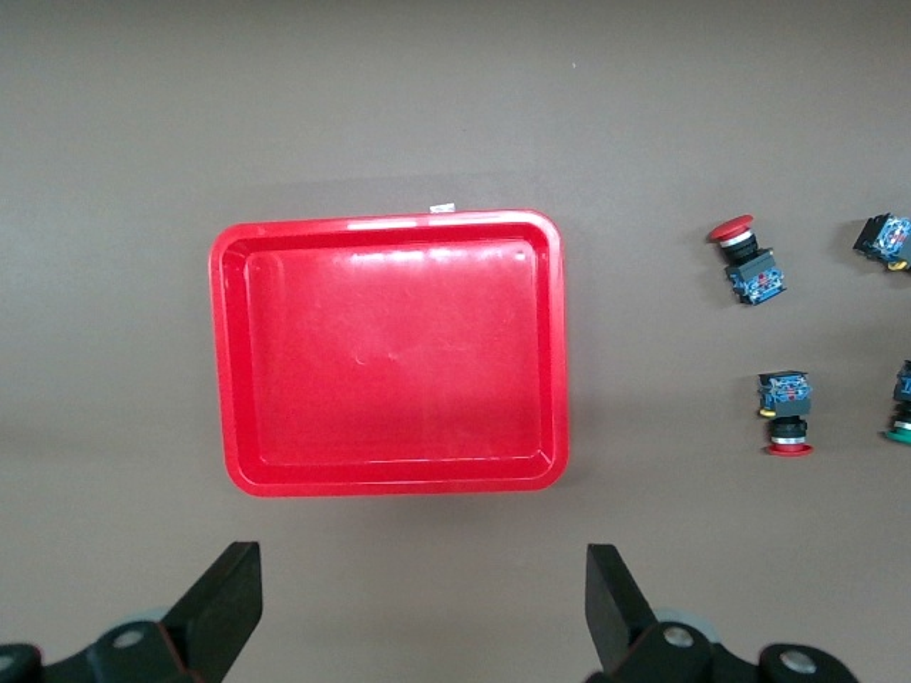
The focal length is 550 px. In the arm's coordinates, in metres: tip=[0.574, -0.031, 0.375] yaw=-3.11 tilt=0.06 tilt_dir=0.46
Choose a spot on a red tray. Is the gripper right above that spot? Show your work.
Red tray: at (390, 347)
Going straight down, the gripper lands at: (471, 367)
Error right in the image ≈ -0.078 m
Error up in the image ≈ 0.019 m
Image right, in the arm's axes = (cos(yaw), sin(yaw)) = (cos(-3.11), sin(-3.11)) = (-1.000, -0.032)
Image up, in the arm's axes = (-sin(yaw), cos(yaw)) = (0.032, -1.000)
Move = error right × image right + error up × image up = -0.078 × (-1.000, -0.032) + 0.019 × (0.032, -1.000) = (0.079, -0.017) m
Goal = tip + move = (0.574, -0.031) + (0.079, -0.017) = (0.653, -0.048) m
Length of the move = √(0.079² + (-0.017)²) = 0.081 m
Lined up (within 0.02 m)? 0.081 ≥ 0.02, so no
